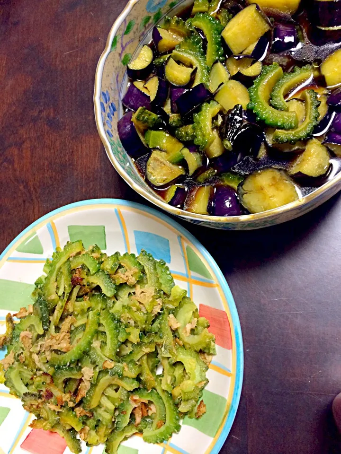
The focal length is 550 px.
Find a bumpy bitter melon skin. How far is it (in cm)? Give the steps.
Position in the image: (264, 100)
Endpoints: (263, 66), (278, 127)
Size in pixels = √((278 - 263)² + (127 - 66)²) = 63 px
Physical size ≈ 4.8 cm
Distance = focal length × physical size / size in pixels = 550 × 4.8 / 63 = 41.9 cm
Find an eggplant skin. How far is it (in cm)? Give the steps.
Position in the image: (266, 190)
Endpoints: (238, 196), (295, 186)
Size in pixels = √((295 - 238)² + (196 - 186)²) = 58 px
Physical size ≈ 4.5 cm
Distance = focal length × physical size / size in pixels = 550 × 4.5 / 58 = 42.7 cm
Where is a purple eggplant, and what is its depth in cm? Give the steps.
Position in the image: (242, 133)
Endpoints: (232, 109), (251, 155)
Size in pixels = √((251 - 232)² + (155 - 109)²) = 50 px
Physical size ≈ 3.8 cm
Distance = focal length × physical size / size in pixels = 550 × 3.8 / 50 = 41.8 cm
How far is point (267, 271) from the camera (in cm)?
50.6
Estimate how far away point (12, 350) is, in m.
0.521
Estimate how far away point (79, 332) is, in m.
0.503
